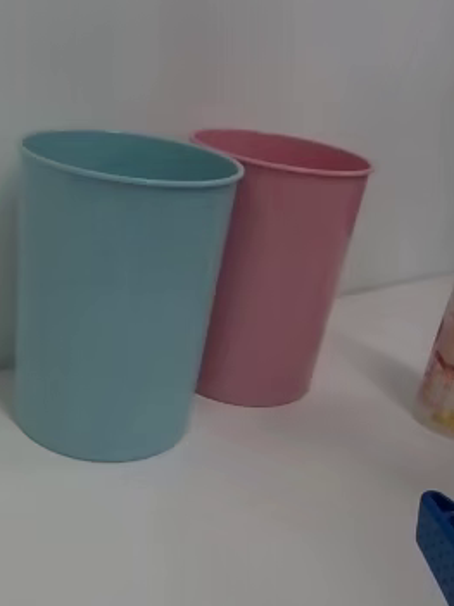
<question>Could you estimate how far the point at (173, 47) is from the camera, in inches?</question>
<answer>The camera is 23.2 inches from the point at (173, 47).</answer>
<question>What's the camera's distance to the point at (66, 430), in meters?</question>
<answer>Its depth is about 0.472 meters.</answer>
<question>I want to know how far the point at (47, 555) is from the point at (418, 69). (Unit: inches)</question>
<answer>~26.8 inches</answer>
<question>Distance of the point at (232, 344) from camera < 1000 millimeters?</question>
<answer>Yes.</answer>
